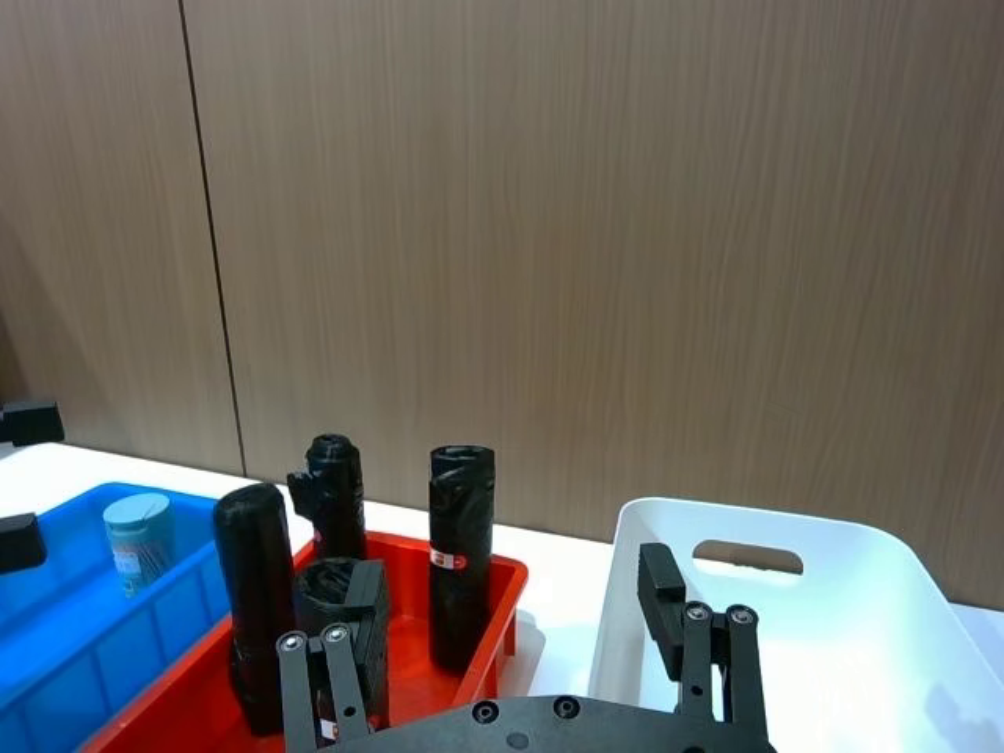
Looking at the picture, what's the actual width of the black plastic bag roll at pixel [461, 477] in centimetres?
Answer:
4.2 cm.
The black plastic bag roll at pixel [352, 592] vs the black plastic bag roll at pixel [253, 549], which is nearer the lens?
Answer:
The black plastic bag roll at pixel [352, 592].
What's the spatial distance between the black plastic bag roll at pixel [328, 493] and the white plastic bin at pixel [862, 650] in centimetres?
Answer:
39.6 cm.
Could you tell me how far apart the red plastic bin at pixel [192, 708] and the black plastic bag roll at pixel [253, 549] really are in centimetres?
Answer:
10.5 cm.
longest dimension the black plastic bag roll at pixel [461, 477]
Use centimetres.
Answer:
16.2 cm.
